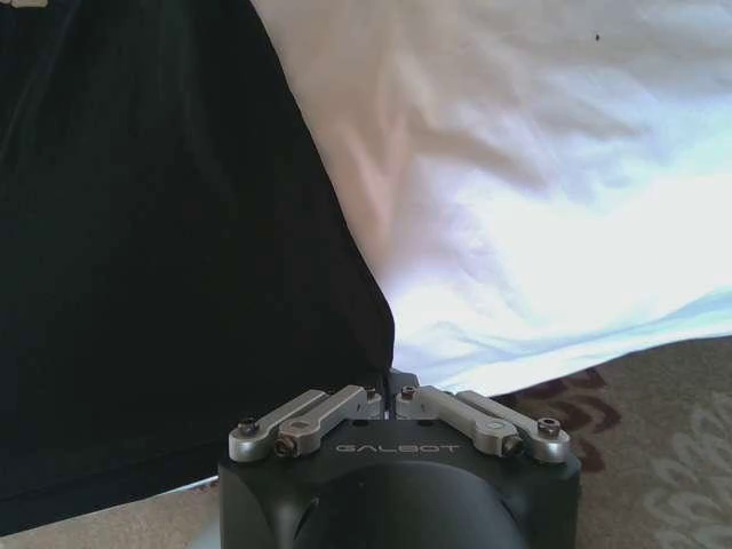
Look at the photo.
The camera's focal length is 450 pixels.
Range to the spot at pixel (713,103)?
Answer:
Approx. 21.5 centimeters
